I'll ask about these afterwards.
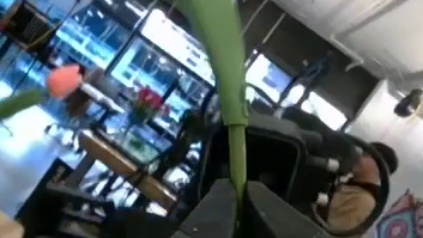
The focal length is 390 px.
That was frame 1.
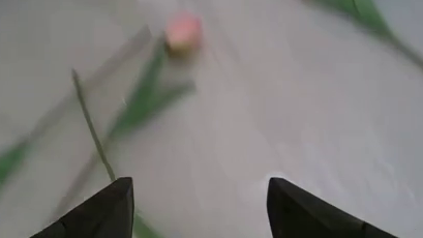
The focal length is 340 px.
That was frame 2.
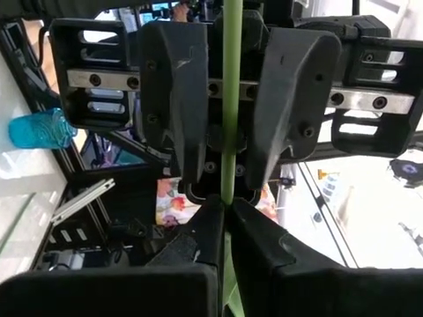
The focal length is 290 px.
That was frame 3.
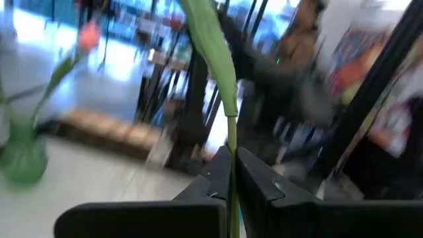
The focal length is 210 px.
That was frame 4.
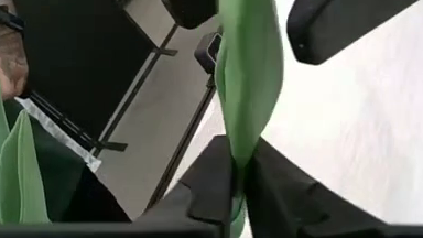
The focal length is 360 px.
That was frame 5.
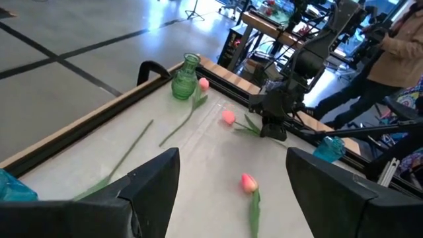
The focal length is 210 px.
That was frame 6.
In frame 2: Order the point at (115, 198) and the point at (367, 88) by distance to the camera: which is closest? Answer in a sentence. Of the point at (115, 198) and the point at (367, 88), the one in front from the camera's view is the point at (115, 198).
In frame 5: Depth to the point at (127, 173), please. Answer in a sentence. The distance between the lens and the point at (127, 173) is 5.9 ft.
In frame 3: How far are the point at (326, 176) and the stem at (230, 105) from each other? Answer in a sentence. Between the point at (326, 176) and the stem at (230, 105), the distance is 11.6 ft.
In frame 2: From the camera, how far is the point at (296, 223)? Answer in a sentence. From where the picture was taken, the point at (296, 223) is about 0.3 ft away.
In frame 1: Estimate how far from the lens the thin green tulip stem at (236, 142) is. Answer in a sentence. In camera coordinates, the thin green tulip stem at (236, 142) has a depth of 0.3 ft.
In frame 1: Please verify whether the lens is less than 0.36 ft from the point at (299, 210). No
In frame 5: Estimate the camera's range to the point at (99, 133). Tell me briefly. The camera depth at the point at (99, 133) is 6.9 ft.
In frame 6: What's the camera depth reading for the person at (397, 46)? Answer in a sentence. In camera coordinates, the person at (397, 46) has a depth of 5.2 ft.
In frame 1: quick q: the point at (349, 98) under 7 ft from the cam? No
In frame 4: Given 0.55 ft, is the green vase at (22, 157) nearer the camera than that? No
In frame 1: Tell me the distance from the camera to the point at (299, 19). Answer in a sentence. Relative to the camera, the point at (299, 19) sits at a depth of 16.5 ft.
